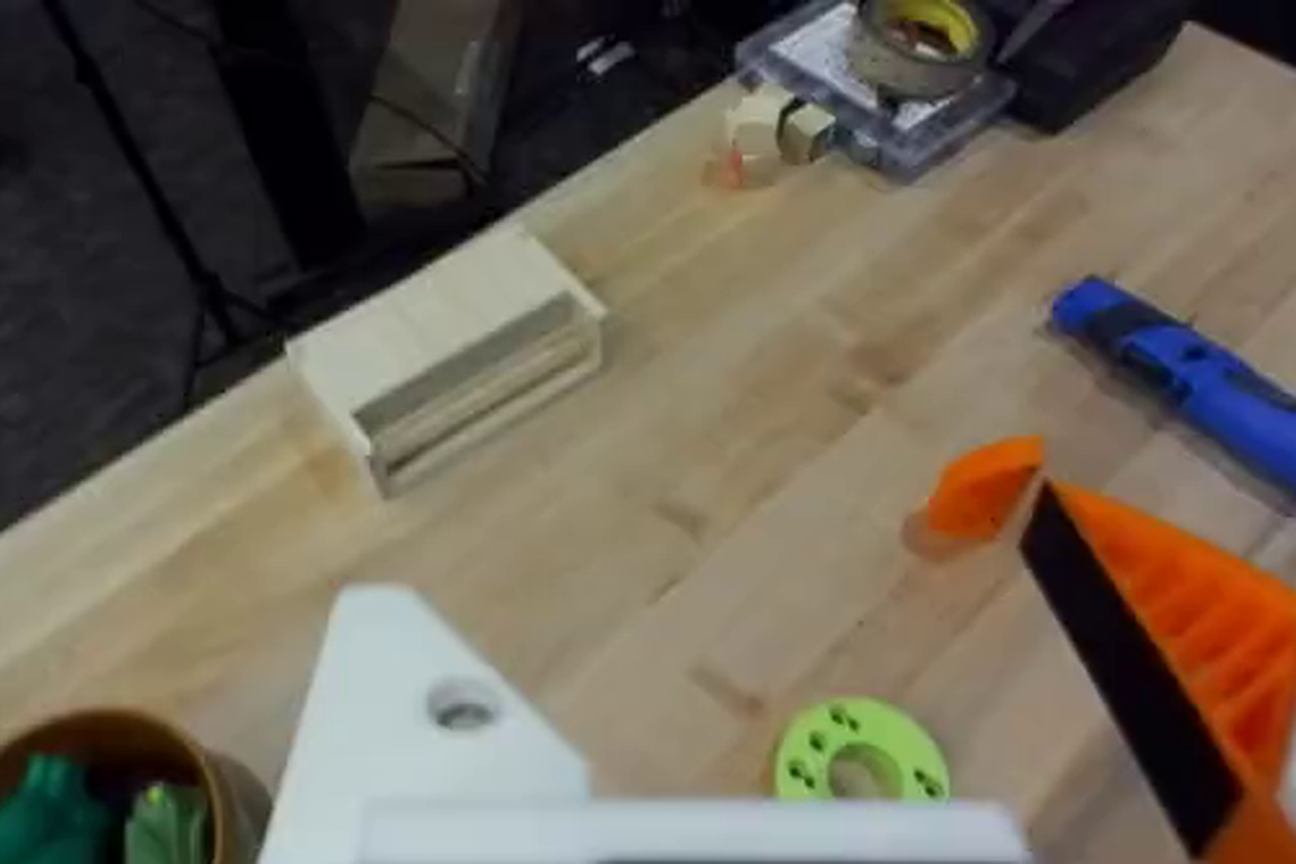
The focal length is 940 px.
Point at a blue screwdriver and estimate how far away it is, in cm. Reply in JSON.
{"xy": [1279, 435], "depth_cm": 56.2}
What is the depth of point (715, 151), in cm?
77.5
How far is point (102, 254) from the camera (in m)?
2.003
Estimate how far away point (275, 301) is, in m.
1.824
